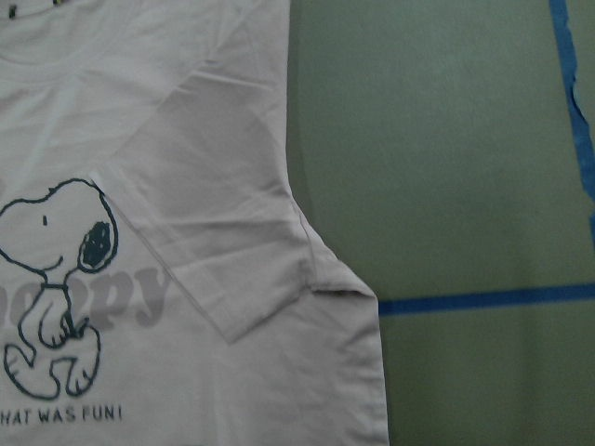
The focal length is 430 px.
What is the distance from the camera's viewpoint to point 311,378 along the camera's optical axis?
0.286m

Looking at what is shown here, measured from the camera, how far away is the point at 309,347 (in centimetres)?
28.9

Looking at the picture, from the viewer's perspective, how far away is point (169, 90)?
0.335 m

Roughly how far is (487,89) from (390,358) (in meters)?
0.188

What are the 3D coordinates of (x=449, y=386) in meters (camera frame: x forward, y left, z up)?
(0.268, -0.094, -0.103)

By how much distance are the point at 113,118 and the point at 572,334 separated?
1.171 feet

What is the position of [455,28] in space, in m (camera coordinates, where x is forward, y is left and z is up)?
(0.296, -0.108, 0.133)

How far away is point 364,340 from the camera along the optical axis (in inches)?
11.11

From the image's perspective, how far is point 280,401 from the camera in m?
0.288

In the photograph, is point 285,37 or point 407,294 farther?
point 285,37

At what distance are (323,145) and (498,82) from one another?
12.3 cm

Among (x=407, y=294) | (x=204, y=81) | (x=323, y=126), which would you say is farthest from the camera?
(x=204, y=81)

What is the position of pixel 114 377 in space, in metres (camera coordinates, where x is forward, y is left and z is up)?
(0.312, 0.134, -0.114)

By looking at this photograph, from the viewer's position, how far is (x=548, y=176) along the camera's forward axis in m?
0.272

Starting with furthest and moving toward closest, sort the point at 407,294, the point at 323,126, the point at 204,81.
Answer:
the point at 204,81
the point at 323,126
the point at 407,294

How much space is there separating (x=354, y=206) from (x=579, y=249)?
14.0 centimetres

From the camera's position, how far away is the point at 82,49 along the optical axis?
1.171 ft

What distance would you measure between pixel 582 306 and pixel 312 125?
0.207m

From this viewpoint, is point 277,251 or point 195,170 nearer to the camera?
point 277,251

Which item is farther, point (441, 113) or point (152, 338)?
point (152, 338)

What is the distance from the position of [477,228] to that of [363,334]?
0.330 feet

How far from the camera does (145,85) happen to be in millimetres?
340

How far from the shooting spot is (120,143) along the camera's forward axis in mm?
339
